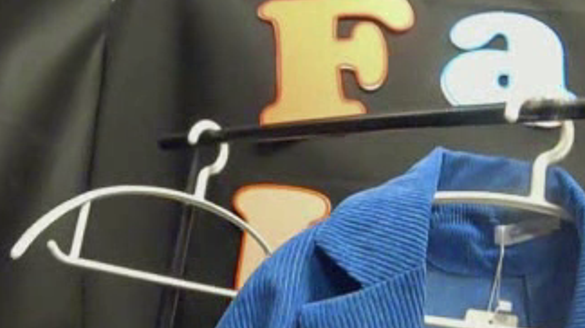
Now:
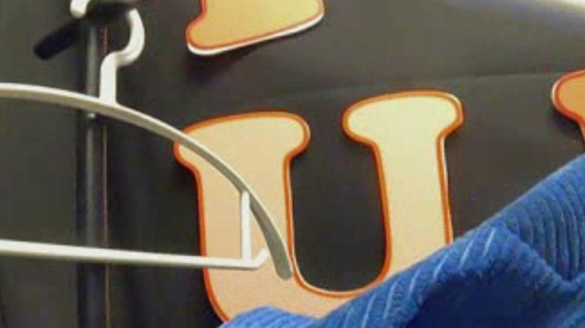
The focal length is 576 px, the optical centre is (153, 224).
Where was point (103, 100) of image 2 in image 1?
[198, 195]
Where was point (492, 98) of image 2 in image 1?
hidden
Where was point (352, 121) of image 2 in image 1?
hidden
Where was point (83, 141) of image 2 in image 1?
[182, 215]
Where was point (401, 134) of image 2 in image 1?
hidden
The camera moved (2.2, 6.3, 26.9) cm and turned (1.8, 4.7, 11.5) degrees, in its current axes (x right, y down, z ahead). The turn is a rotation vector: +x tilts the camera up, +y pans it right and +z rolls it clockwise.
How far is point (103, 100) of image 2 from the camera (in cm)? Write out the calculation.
In image 1: (198, 195)
Lens distortion: too large to triangulate
Depth by eye ≈ 33.1 cm
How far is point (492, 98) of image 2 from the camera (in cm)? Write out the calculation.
In image 1: hidden, so can't triangulate
Depth by eye ≈ 53.2 cm
